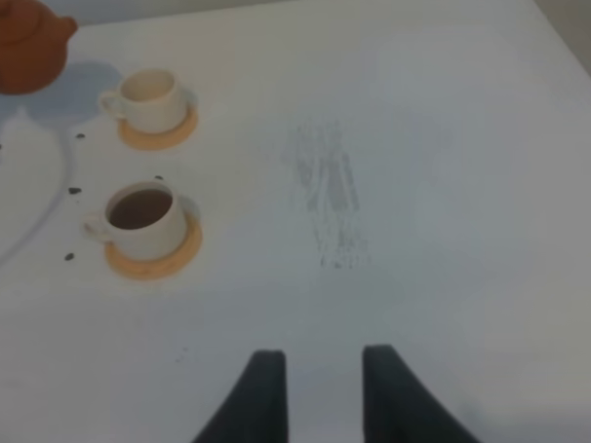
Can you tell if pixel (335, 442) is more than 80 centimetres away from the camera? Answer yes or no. no
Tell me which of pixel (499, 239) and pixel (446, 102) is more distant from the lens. pixel (446, 102)
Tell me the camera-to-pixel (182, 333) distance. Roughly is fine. approximately 39 centimetres
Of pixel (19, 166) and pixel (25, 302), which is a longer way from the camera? pixel (19, 166)
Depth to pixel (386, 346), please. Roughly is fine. approximately 35 centimetres
